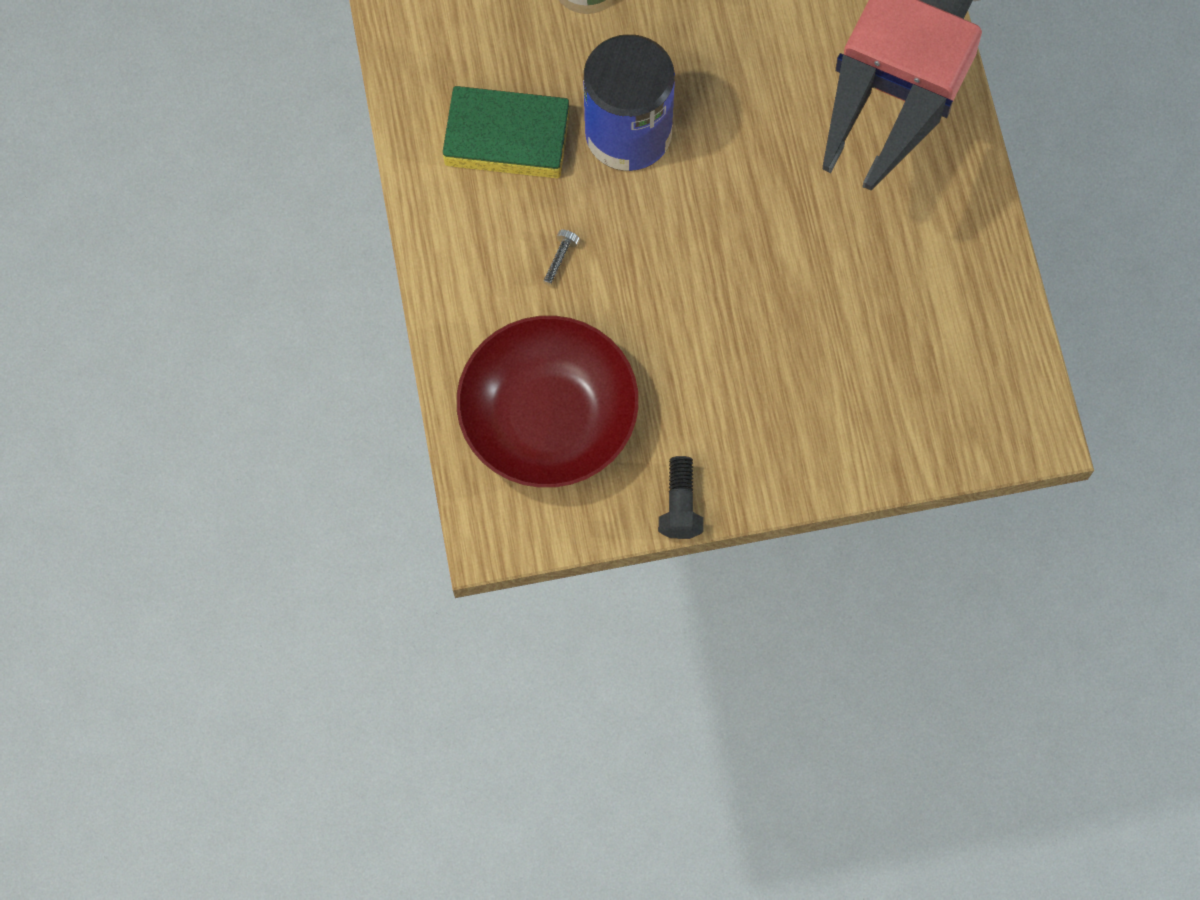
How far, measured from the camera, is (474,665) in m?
2.524

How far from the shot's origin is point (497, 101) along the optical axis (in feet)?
6.033

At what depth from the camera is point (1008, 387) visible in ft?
5.848

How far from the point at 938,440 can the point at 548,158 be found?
401 millimetres

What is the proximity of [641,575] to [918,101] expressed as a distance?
97.4 centimetres

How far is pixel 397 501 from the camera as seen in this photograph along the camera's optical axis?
8.486 ft

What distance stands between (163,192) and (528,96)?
3.279 feet

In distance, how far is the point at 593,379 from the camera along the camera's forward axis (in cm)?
177.9

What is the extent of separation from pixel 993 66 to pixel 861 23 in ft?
3.585

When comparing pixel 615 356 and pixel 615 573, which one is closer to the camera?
pixel 615 356

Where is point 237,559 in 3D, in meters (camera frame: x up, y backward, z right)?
(-0.129, -2.566, -0.429)

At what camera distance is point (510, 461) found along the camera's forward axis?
175.2 cm

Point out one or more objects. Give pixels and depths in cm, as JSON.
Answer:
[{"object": "bolt", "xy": [680, 502], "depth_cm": 172.8}, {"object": "bowl", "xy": [547, 401], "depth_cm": 177.8}]

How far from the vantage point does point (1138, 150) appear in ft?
8.924

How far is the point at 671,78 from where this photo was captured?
68.96 inches

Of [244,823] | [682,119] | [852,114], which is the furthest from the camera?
[244,823]

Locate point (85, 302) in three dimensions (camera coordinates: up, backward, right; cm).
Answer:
(18.1, -266.9, -63.3)

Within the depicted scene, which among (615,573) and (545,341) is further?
(615,573)
